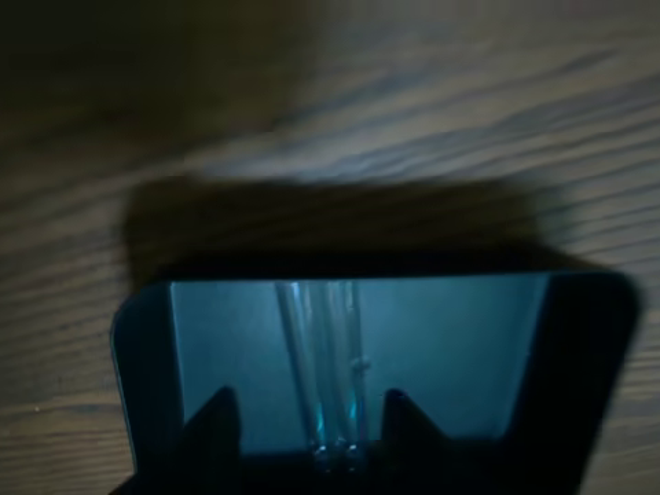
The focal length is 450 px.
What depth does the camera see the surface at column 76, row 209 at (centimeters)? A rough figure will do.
16 cm
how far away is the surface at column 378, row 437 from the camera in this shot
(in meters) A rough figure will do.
0.22 m
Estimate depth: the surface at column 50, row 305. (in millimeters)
173 mm
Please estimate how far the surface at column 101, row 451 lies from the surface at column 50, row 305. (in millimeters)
80 mm
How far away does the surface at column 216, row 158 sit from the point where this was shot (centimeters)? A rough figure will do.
16 cm
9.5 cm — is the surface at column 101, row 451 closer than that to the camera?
No
